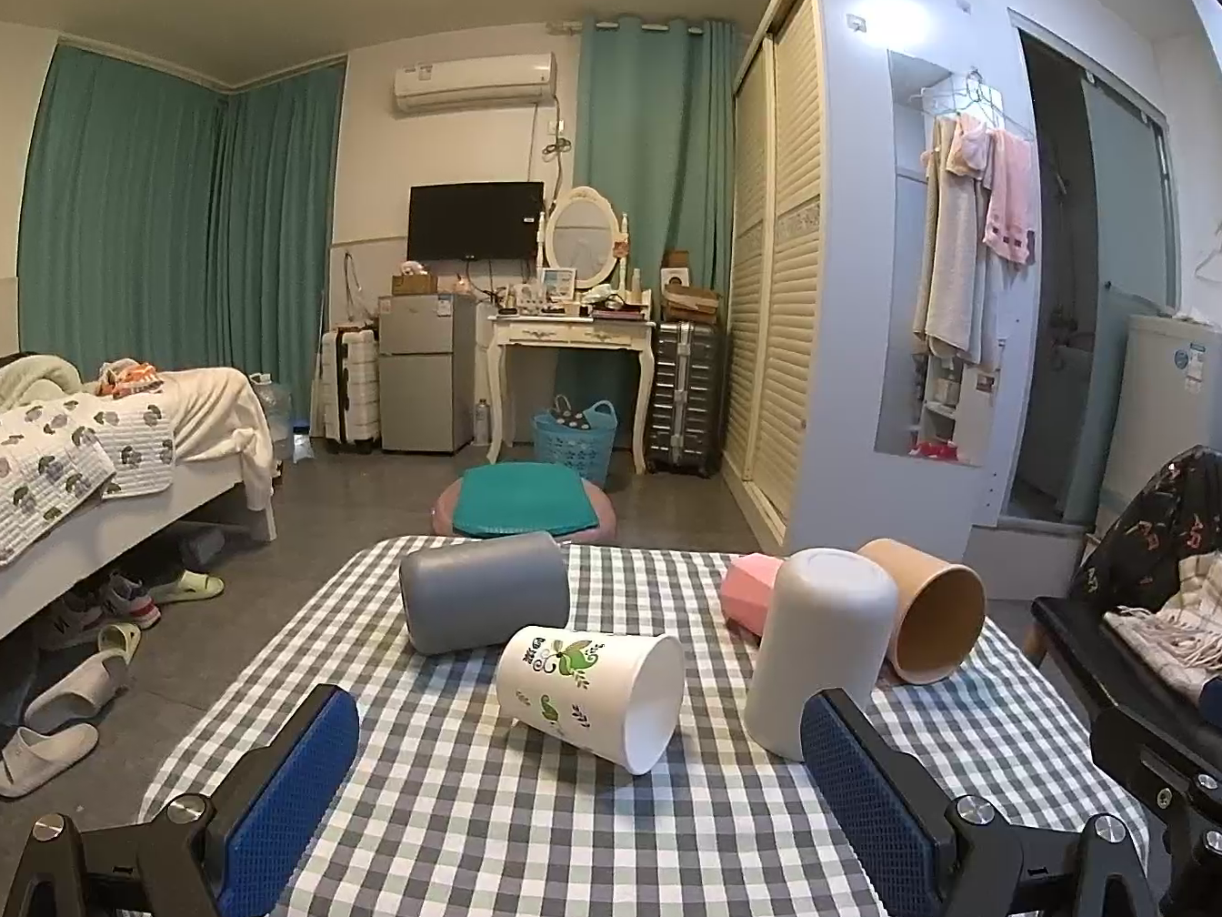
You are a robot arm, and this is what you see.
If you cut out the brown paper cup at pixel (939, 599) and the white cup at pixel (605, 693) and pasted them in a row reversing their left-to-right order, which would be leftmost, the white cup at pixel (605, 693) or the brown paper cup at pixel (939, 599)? The brown paper cup.
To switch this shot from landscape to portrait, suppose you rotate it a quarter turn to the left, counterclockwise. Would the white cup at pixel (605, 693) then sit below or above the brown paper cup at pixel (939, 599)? Below.
